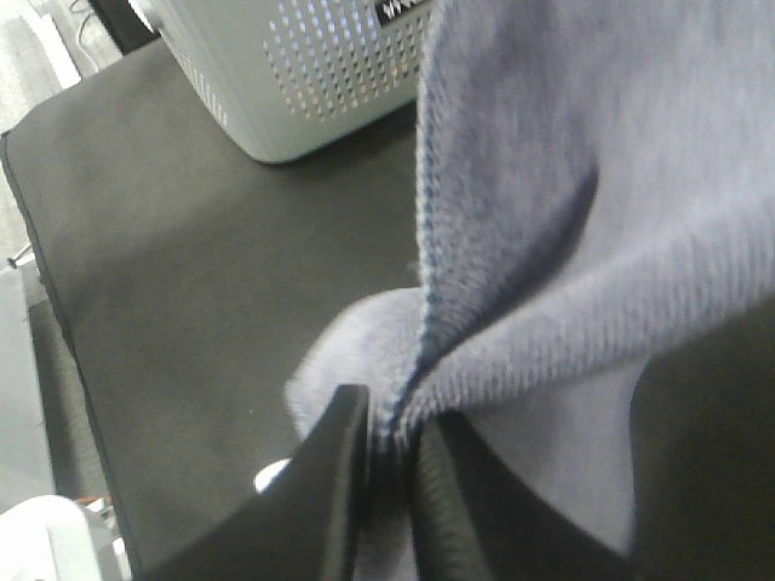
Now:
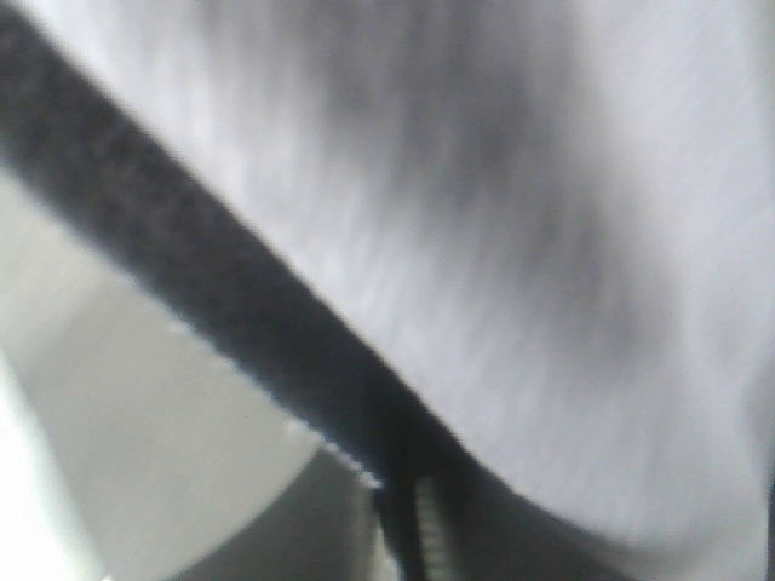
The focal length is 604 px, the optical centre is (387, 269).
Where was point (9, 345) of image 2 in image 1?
[45, 266]
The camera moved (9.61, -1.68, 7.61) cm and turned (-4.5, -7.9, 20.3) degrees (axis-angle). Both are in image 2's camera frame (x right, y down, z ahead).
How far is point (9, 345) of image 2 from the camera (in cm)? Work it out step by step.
In image 1: (45, 266)
Lens distortion: small
Without the rotation = (45, 266) rotated by (4.5, 7.9, -20.3) degrees = (158, 318)
Disparity in x = 158 - 9 = 149 px
Pixels from centre = 158 - 387 = -229 px
Depth = (focal length * move right - pixels from centre * move ahead) / disparity = (604 * 9.61 - (-229) * 7.61) / 149 = (5804.44 - (-1742.69)) / 149 = 7547.13 / 149 = 50.7 cm
